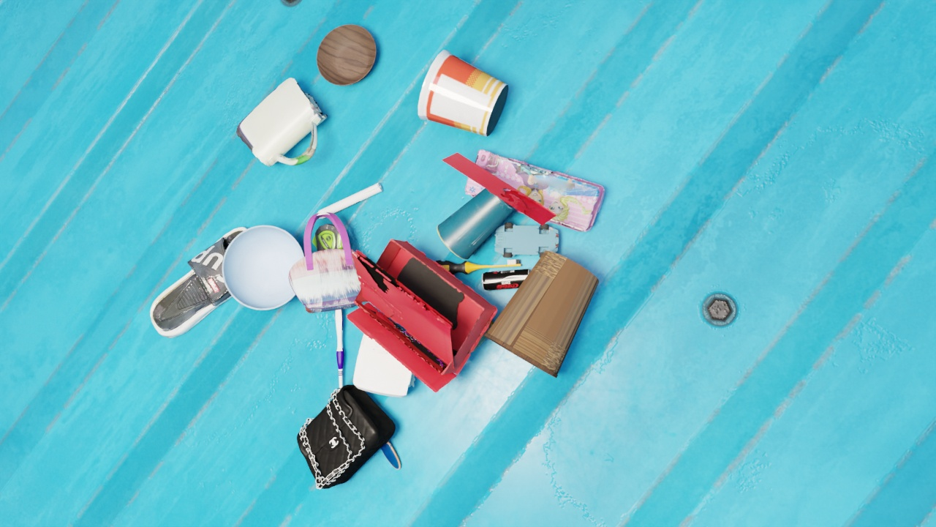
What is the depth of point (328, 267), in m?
1.136
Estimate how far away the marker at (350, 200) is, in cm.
123.3
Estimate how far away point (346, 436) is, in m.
1.070
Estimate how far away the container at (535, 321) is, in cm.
107.4
